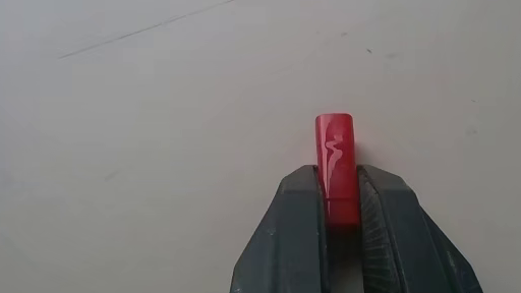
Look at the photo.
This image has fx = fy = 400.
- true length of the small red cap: 2.9 cm
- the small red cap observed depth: 9.7 cm
